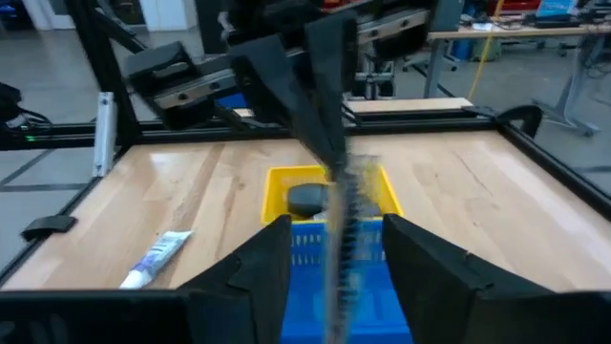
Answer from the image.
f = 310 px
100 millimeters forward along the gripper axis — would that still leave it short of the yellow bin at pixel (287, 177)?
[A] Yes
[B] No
A
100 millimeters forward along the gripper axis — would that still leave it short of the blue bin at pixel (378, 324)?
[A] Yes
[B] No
B
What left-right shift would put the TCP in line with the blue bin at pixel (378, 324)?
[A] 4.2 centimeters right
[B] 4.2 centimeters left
A
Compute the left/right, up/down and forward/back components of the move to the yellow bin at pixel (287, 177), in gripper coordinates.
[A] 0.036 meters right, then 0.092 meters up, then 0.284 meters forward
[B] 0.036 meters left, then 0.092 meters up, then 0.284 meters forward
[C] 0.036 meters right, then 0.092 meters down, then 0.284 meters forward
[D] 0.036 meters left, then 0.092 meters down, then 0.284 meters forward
D
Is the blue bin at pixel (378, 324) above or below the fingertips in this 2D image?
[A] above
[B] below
B
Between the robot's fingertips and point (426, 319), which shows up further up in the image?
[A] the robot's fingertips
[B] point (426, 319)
A
